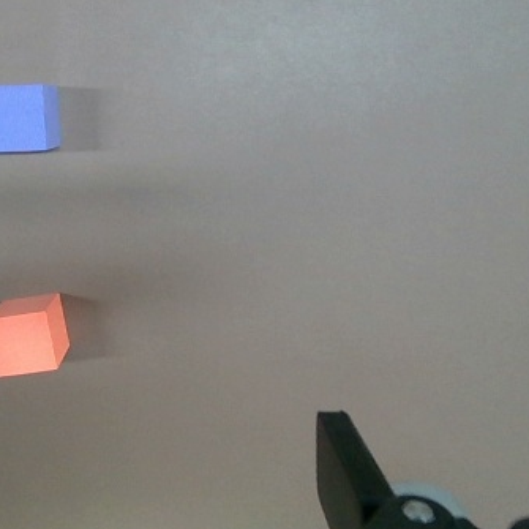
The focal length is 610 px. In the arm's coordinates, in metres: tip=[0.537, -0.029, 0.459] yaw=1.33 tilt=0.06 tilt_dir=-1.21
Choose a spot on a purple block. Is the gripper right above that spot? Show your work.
Purple block: pixel (16, 119)
Spot straight below the gripper: (186, 190)
Error right in the picture ≈ -0.152 m
Error up in the picture ≈ 0.075 m
Picture right, in the arm's axes = (cos(yaw), sin(yaw)) = (cos(1.33), sin(1.33)) = (0.238, 0.971)
Picture up, in the arm's axes = (-sin(yaw), cos(yaw)) = (-0.971, 0.238)
Move = error right × picture right + error up × picture up = -0.152 × (0.238, 0.971) + 0.075 × (-0.971, 0.238) = (-0.109, -0.130) m
New position = tip + move = (0.537, -0.029) + (-0.109, -0.130) = (0.428, -0.159) m
Distance to move = √((-0.109)² + (-0.130)²) = 0.170 m
Lined up (within 0.02 m)? 0.170 ≥ 0.02, so no
